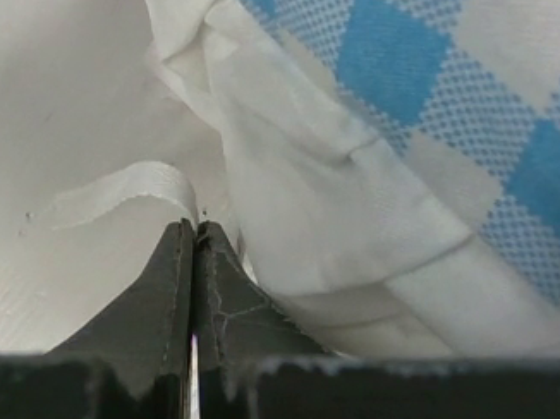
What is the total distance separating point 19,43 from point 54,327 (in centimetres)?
9.7

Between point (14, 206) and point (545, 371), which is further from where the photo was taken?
point (14, 206)

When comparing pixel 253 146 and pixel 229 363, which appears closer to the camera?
pixel 229 363

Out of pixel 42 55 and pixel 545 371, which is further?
pixel 42 55

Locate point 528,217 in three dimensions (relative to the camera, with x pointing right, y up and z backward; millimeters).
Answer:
(22, -1, -64)

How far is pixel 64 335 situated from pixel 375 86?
15.6cm

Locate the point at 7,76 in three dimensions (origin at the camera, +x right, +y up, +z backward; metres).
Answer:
(-0.093, 0.045, -0.217)

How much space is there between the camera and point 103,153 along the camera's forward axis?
205 mm

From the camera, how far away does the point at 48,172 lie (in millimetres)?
207

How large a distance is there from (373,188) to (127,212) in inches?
5.23

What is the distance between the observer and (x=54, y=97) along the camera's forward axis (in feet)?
0.697

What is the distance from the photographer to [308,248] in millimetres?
94

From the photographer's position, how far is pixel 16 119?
0.213m

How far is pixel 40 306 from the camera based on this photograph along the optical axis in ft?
0.653

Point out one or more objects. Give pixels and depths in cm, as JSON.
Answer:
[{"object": "white ruffle", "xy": [291, 174], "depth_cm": 9.4}]

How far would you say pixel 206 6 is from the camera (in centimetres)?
9.2

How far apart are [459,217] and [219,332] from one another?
0.034 meters

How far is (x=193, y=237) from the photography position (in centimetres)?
13.5
